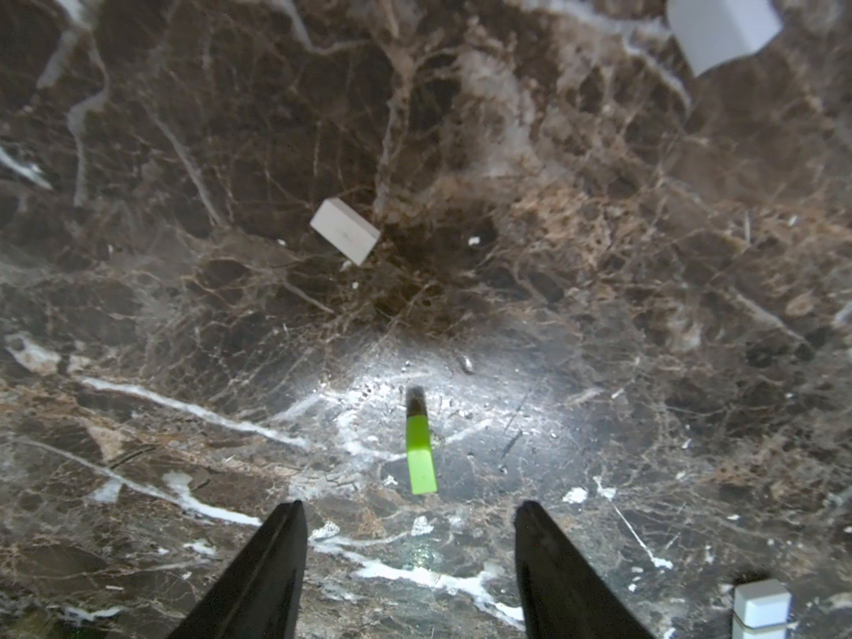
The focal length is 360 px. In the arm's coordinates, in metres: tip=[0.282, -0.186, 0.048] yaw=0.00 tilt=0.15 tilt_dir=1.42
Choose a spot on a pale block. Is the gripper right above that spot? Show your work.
Pale block: pixel (718, 33)
Spot straight below the gripper: (405, 466)
Error right in the image: about 0.073 m
Error up in the image: about 0.110 m
Image right, in the arm's axes = (cos(yaw), sin(yaw)) = (cos(0.00), sin(0.00)) = (1.000, 0.000)
Image up, in the arm's axes = (-sin(yaw), cos(yaw)) = (0.000, 1.000)
Move = error right * image right + error up * image up = 0.073 * (1.000, 0.000) + 0.110 * (0.000, 1.000) = (0.073, 0.110) m
Goal = tip + move = (0.282, -0.186) + (0.073, 0.110) = (0.355, -0.076) m
Distance to move = sqrt(0.073^2 + 0.110^2) = 0.132 m
Lined up (within 0.02 m)? 0.132 >= 0.02, so no
